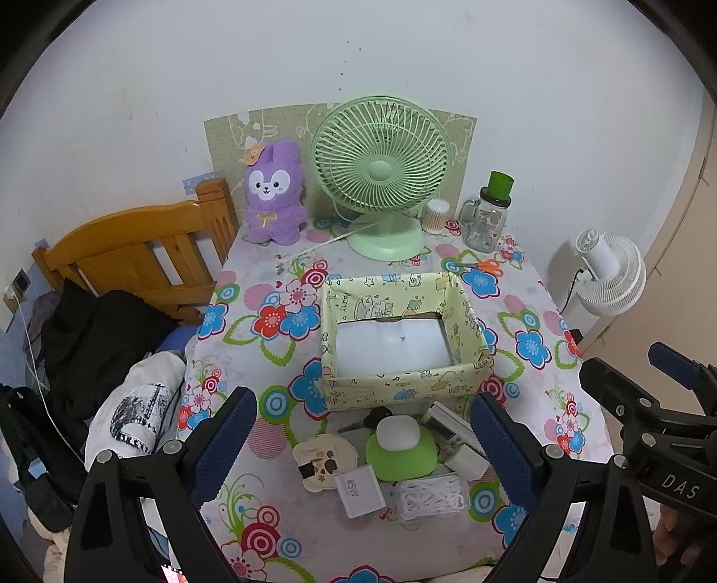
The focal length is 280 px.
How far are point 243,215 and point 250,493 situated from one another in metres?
0.622

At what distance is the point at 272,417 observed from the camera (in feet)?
1.157

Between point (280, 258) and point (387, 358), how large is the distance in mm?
321

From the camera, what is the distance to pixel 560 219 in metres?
0.691

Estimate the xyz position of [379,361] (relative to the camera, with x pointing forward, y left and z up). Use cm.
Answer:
(40.8, -2.7, -7.3)

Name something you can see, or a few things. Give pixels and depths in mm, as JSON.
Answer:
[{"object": "yellow patterned box", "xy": [403, 341], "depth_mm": 431}, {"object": "green case", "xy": [401, 453], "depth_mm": 321}, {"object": "flowered tablecloth", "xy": [529, 323], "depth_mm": 470}, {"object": "key", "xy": [365, 422], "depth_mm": 350}, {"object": "white charger", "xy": [360, 491], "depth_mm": 268}, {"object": "round beige lid", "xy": [325, 460], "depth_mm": 312}]

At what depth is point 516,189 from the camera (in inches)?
24.39

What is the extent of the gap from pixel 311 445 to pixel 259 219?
0.455 metres

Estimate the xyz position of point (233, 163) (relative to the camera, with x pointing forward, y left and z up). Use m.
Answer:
(0.519, 0.295, 0.347)

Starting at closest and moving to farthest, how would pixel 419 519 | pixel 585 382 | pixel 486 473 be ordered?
pixel 585 382 < pixel 419 519 < pixel 486 473

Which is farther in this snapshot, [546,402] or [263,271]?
[263,271]

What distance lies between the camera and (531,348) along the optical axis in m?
0.434

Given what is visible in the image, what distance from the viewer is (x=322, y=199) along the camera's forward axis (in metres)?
0.630

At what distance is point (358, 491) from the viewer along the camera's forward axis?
0.268 metres

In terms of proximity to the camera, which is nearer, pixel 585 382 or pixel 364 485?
pixel 585 382

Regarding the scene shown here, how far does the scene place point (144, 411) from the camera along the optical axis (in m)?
0.431

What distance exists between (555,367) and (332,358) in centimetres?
40.3

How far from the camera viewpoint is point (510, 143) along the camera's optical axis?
51.4 centimetres
